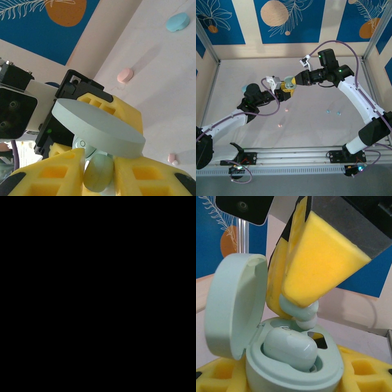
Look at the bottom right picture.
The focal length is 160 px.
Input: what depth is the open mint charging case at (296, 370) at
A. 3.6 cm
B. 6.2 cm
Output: B
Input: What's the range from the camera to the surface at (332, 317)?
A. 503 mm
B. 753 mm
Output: B
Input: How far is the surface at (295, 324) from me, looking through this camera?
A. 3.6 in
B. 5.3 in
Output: A
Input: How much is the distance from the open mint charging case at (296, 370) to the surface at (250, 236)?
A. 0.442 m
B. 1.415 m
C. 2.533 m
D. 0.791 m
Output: D
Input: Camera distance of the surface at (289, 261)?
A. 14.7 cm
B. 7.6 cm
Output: B
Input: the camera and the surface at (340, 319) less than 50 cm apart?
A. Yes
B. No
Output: B
